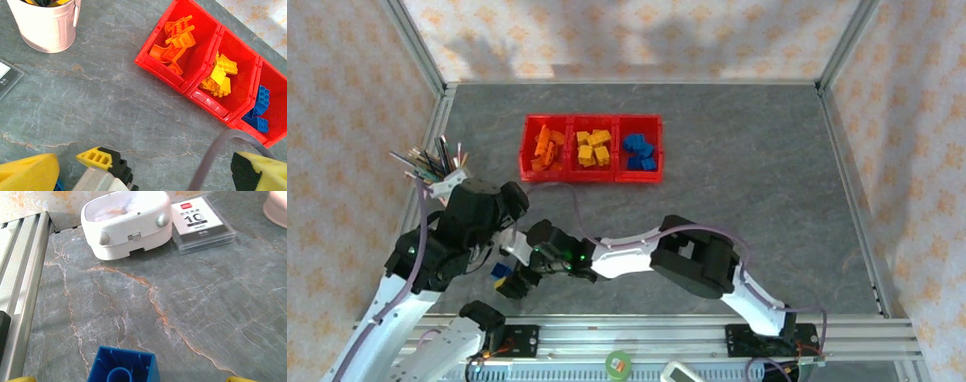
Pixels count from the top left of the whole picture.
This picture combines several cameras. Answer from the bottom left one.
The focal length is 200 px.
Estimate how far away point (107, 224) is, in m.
0.175
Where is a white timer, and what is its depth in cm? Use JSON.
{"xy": [127, 221], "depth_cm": 17.5}
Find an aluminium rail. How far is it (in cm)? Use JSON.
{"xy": [21, 292], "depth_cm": 22.0}
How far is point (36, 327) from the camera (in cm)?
18.7
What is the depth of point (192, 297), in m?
0.171
